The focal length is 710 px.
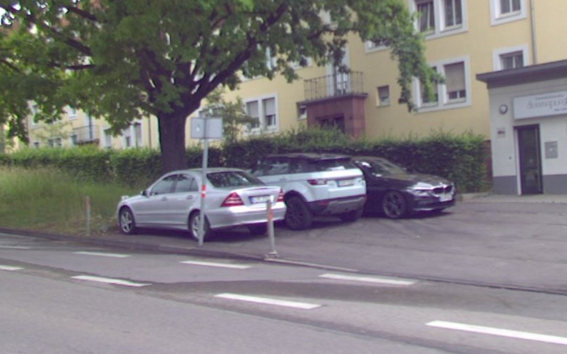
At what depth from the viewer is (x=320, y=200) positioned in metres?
15.0

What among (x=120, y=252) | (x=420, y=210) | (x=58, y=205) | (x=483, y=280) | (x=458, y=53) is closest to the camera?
(x=483, y=280)

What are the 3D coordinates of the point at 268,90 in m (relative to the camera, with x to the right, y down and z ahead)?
(-0.66, -4.18, 35.21)

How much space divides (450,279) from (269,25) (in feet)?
36.8

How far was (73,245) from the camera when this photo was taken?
16.5 meters

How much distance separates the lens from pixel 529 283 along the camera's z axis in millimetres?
9093

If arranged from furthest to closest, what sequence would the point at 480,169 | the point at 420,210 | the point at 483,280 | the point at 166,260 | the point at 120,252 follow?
the point at 480,169
the point at 420,210
the point at 120,252
the point at 166,260
the point at 483,280

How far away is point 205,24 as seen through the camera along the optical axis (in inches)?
738

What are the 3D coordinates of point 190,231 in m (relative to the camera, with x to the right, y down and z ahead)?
(-1.85, 1.06, 14.57)

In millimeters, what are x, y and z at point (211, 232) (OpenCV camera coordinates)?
(-1356, 1035, 13919)

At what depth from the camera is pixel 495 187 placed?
22.4m

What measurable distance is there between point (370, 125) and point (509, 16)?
24.8 ft

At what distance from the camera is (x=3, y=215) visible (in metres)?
23.0

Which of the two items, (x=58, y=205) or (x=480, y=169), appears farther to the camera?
(x=58, y=205)

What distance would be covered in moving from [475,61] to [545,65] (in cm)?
290

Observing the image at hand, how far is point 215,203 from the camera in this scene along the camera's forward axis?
45.6 feet

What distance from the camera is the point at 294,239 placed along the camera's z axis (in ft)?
48.6

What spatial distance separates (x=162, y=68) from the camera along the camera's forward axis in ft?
60.9

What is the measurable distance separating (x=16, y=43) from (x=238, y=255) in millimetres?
15680

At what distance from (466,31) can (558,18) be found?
3.74 metres

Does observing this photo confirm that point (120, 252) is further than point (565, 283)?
Yes

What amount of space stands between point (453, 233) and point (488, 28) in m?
14.0

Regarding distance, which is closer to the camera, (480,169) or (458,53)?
(480,169)
